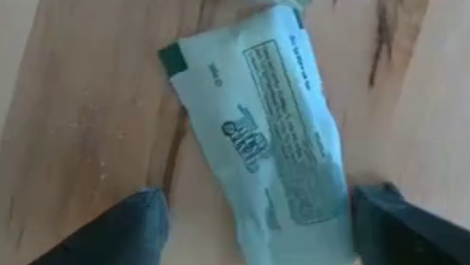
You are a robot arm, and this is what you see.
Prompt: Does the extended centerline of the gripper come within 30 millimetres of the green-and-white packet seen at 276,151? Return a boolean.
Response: true

